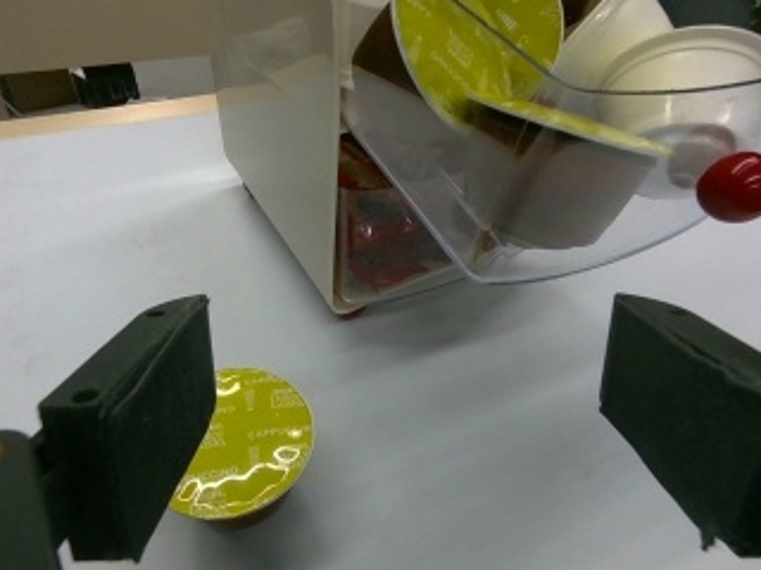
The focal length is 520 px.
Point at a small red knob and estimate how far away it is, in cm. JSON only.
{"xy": [740, 181], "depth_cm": 12.1}
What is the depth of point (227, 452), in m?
0.155
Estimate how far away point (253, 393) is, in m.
0.171
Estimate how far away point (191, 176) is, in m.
0.346
